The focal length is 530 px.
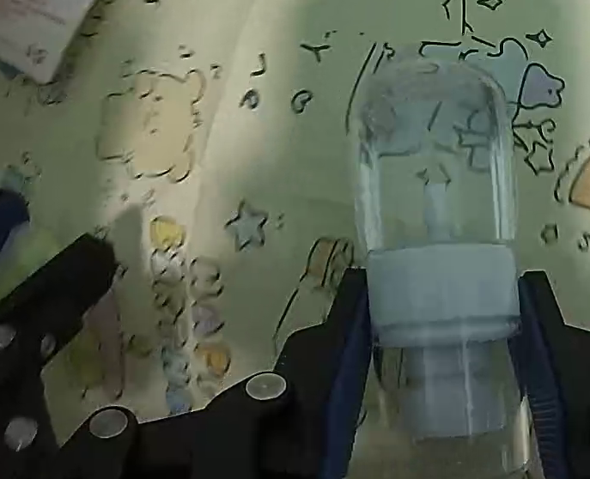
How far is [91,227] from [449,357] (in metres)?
0.151

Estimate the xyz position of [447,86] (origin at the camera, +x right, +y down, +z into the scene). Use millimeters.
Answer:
(34, -35, 113)

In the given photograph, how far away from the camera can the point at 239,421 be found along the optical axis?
8.0cm

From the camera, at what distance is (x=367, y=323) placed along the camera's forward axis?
0.357ft

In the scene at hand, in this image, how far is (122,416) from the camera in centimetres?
8.4

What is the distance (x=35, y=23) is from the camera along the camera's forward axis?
21.1cm

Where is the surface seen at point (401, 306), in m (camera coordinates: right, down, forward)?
(0.021, 0.014, 0.104)

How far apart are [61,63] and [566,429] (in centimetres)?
23.1

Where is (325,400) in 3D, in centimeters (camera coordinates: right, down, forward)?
(0.4, 2.7, 8.6)

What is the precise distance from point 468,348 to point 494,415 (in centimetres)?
1.6

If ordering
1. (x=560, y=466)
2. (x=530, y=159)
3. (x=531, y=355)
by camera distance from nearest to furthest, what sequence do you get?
(x=560, y=466)
(x=531, y=355)
(x=530, y=159)

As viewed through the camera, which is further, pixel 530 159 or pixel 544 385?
pixel 530 159

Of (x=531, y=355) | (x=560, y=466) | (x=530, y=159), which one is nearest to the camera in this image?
(x=560, y=466)

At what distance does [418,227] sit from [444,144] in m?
0.020

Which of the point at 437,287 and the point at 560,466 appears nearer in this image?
the point at 560,466

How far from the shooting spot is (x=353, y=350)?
0.100 metres

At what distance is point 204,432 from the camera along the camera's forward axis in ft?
0.257

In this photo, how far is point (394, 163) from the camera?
118 millimetres

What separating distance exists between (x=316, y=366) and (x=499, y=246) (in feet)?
0.147

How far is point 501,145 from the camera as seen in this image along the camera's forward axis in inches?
4.42

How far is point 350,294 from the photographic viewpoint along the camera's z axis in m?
0.112

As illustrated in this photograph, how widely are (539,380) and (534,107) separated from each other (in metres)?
0.099

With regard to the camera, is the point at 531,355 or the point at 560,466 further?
the point at 531,355
